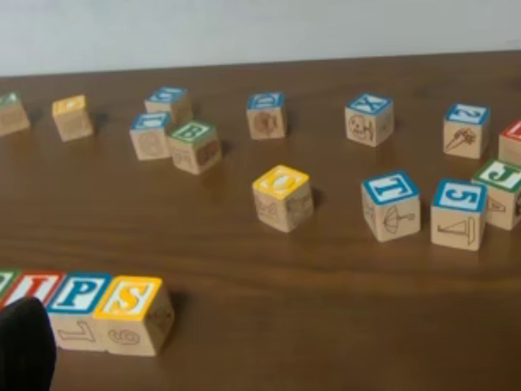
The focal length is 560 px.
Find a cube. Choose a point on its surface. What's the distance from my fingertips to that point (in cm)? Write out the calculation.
Where the fingertips would meet: pixel (321, 346), depth ≈ 9.5 cm
Cube: pixel (458, 204), depth ≈ 33.7 cm
Ahead = object depth − fingertip depth = 33.7 − 9.5 = 24.2 cm
Right of the fingertips ≈ 8.3 cm
Down from the fingertips ≈ 0.2 cm
Straight-line distance = √(ahead² + right² + down²) = √(24.2² + 8.3² + 0.2²) = 25.6 cm
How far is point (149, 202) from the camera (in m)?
0.43
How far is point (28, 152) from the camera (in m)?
0.52
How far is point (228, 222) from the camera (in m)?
0.40
